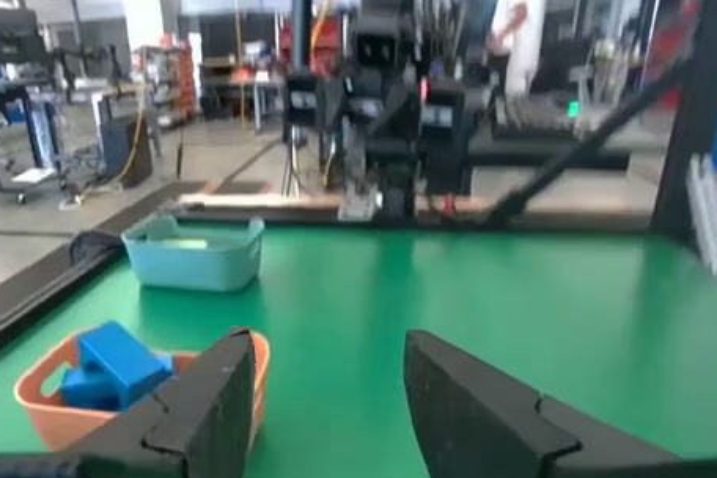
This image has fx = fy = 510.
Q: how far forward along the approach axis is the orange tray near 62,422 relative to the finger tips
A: ~0.166 m
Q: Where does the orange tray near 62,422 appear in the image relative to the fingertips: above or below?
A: Below
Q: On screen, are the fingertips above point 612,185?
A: No
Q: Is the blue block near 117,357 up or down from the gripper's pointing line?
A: Down
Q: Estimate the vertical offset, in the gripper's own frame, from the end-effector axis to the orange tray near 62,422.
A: Down: 0.147 m
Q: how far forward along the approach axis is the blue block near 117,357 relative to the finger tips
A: ~0.201 m
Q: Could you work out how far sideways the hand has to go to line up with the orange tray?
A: Left: 0.149 m
